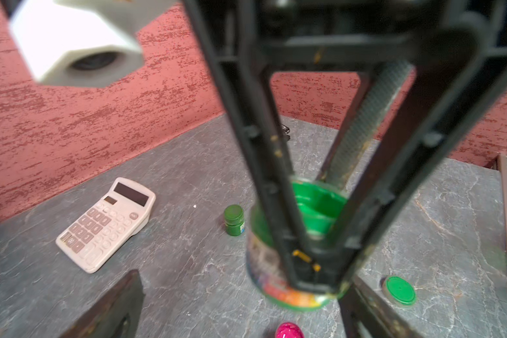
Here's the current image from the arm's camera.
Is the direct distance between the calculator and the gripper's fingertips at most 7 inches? no
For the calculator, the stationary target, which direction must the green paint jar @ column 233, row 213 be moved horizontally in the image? left
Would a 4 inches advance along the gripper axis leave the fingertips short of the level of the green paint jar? yes
